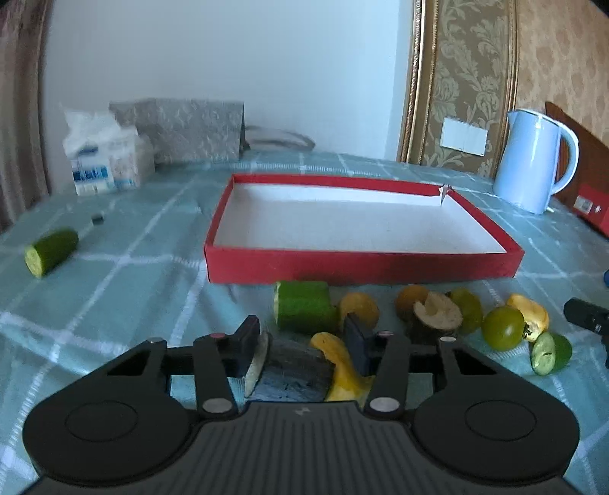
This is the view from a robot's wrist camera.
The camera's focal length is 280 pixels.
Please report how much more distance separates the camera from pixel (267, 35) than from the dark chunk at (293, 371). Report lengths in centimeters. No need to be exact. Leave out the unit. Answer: 51
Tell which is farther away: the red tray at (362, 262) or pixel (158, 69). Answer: pixel (158, 69)
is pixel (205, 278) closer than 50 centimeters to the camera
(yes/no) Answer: Yes
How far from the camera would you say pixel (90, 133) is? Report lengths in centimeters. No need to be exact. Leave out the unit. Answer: 34
